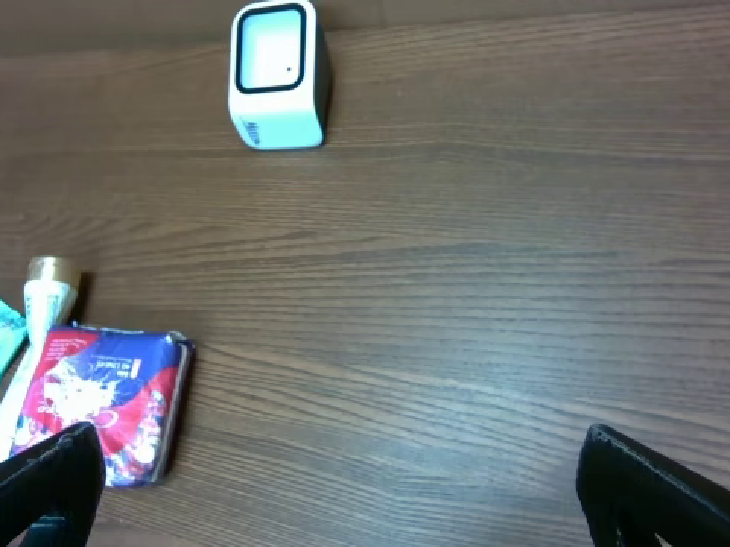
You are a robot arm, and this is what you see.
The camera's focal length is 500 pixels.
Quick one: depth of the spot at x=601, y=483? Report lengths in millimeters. 89
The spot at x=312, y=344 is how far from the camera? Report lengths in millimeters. 430
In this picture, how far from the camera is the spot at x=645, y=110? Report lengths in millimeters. 442
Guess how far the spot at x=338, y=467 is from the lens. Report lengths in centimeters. 38.9
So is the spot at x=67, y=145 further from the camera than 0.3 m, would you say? yes
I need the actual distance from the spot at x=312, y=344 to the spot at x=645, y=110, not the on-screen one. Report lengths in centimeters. 35.6
